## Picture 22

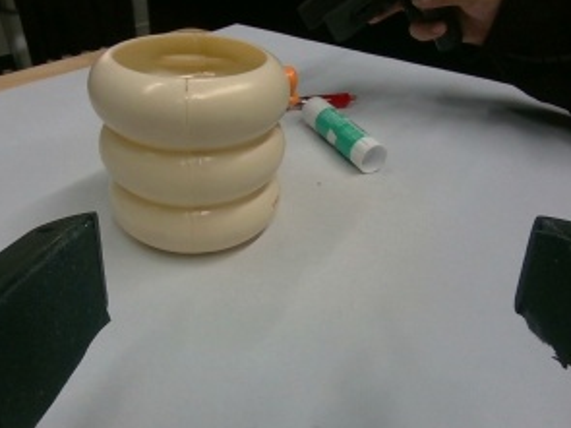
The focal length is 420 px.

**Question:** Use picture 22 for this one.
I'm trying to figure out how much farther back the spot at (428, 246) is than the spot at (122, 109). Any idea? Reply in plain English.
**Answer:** From the camera, the spot at (428, 246) is more distant than the spot at (122, 109) by 8.0 centimetres.

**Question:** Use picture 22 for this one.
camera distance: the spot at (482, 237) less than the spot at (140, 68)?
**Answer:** no

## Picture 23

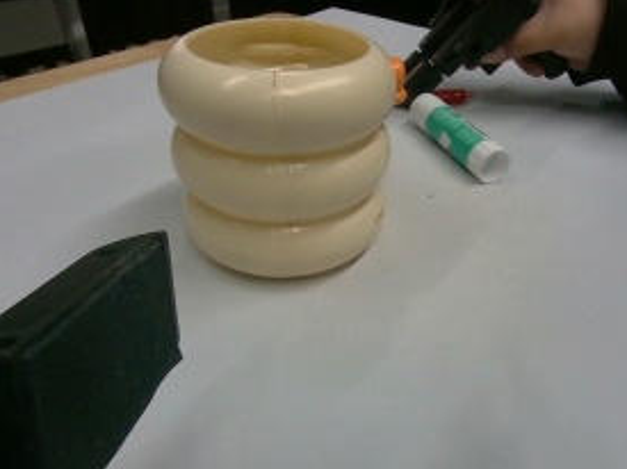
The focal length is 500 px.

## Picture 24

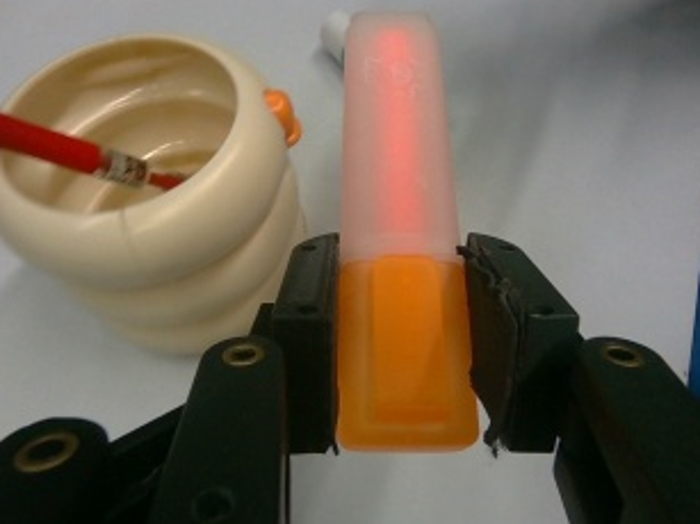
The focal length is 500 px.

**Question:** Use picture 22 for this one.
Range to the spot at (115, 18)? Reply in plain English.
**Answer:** The picture puts the spot at (115, 18) at a depth of 238.0 centimetres.

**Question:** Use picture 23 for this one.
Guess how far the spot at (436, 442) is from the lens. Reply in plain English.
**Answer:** The distance between the lens and the spot at (436, 442) is 17.4 centimetres.

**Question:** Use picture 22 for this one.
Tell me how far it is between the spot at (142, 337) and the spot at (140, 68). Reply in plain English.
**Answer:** The vector from the spot at (142, 337) to the spot at (140, 68) has a length of 14.9 centimetres.

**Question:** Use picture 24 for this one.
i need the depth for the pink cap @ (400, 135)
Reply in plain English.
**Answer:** The distance between the camera and the pink cap @ (400, 135) comes out to 9.9 centimetres.

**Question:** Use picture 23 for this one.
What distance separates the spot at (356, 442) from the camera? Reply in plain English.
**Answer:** The spot at (356, 442) appears at a camera distance of 17.5 centimetres.

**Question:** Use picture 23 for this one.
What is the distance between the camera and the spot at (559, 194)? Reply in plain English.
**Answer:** The spot at (559, 194) has a depth from the camera of 30.7 centimetres.

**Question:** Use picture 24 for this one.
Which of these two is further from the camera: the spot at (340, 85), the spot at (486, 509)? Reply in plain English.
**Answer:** Looking at the spot at (340, 85) and the spot at (486, 509), the one further back is the spot at (340, 85).

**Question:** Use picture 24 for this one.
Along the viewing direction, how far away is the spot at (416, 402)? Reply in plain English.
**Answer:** The range from the camera to the spot at (416, 402) is 7.6 centimetres.

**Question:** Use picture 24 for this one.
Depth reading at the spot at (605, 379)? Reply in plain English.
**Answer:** The spot at (605, 379) has a depth from the camera of 6.4 centimetres.

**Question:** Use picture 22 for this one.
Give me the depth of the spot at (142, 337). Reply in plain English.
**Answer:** The z-distance from the camera to the spot at (142, 337) is 19.2 centimetres.

